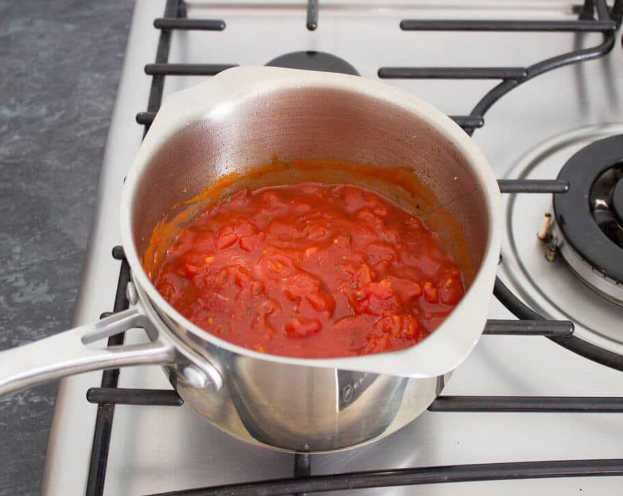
depth to the spot at pixel (66, 104) (metres) = 0.844
the burner cap near (313, 62) depth estimate (metres) = 0.744
direct distance the burner cap near (313, 62)–the spot at pixel (294, 11) (metres) = 0.071
lens-to-spot at pixel (324, 225) distance (metres) = 0.657
the spot at pixel (294, 11) camera depth (metres) = 0.799
